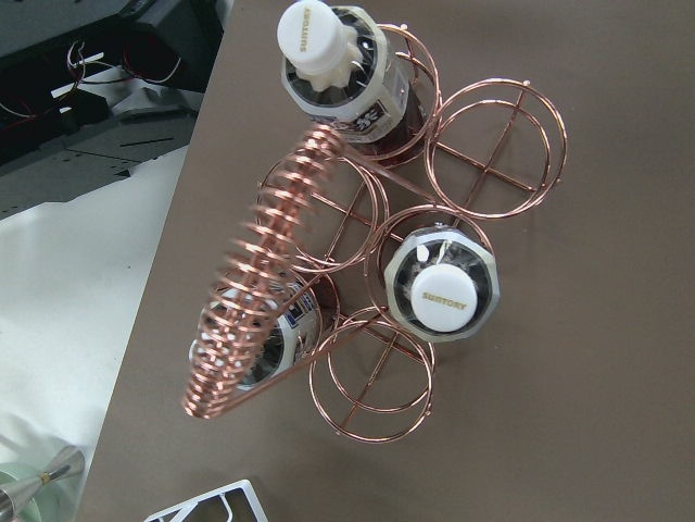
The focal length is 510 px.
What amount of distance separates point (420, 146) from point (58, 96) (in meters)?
0.411

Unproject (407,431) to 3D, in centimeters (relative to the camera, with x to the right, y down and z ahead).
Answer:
(5.4, 15.2, 46.1)

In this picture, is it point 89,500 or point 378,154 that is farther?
point 89,500

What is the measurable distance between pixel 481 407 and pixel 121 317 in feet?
1.489

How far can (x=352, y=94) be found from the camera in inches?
11.22

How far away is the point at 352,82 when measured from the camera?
280 mm

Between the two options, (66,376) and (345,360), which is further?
(66,376)

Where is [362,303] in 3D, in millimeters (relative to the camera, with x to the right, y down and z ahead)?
(13, 37, 465)

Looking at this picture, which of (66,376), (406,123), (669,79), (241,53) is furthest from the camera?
(66,376)

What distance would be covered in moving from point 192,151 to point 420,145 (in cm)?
22.2

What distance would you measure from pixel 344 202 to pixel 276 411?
21.3 centimetres

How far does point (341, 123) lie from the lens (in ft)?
1.023

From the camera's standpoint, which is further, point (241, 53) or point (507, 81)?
point (241, 53)

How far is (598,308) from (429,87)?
235mm

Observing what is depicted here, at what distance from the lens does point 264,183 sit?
44.5 cm

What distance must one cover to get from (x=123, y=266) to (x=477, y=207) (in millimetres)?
445

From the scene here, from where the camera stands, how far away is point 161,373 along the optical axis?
51.7cm

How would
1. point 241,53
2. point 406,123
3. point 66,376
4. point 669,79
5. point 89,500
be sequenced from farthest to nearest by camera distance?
point 66,376, point 89,500, point 241,53, point 669,79, point 406,123

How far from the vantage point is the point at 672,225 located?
403 millimetres

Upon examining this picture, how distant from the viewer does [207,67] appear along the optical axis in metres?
0.522

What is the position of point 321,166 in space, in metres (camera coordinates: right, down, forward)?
(-0.012, -0.045, 0.236)

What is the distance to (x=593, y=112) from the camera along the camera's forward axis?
0.410 meters

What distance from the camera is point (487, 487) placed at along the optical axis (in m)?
0.452
